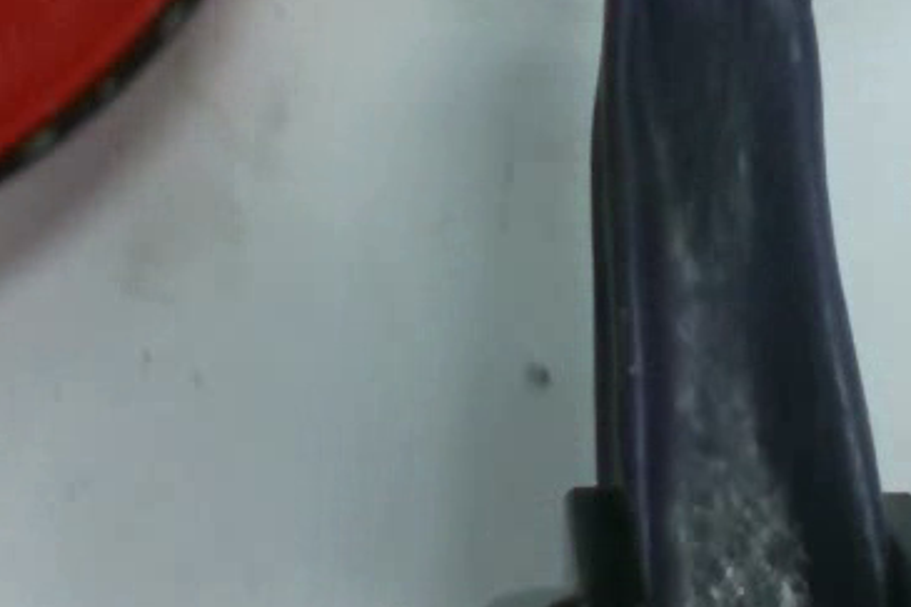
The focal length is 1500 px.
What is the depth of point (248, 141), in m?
0.299
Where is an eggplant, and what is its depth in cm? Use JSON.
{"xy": [735, 433], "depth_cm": 17.2}
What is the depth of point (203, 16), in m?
0.305
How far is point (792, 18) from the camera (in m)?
0.194
